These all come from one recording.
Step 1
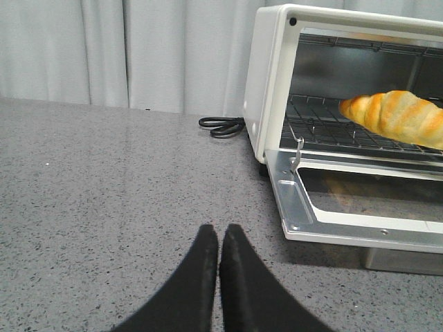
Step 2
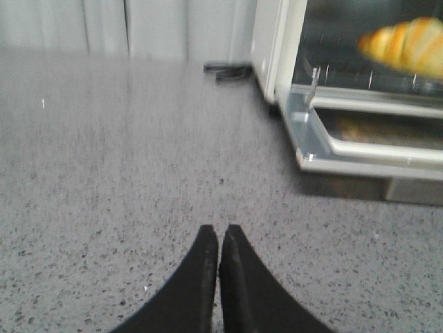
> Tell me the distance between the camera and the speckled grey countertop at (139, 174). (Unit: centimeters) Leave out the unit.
27.8
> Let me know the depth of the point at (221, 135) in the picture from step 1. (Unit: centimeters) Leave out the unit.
57.0
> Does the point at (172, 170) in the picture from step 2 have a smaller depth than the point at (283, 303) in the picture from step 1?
nope
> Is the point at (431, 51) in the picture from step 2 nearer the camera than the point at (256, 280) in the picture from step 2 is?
nope
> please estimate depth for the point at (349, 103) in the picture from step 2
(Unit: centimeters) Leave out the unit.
36.5
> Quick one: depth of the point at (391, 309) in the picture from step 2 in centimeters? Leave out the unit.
18.3
